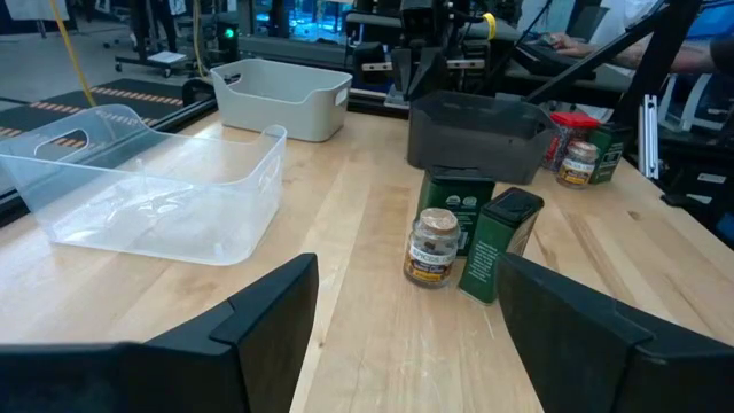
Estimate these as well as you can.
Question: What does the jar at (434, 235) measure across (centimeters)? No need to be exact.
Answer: 4 centimeters

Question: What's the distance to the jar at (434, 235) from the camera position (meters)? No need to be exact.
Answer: 0.29 meters

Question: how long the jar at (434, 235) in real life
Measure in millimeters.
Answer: 65 millimeters

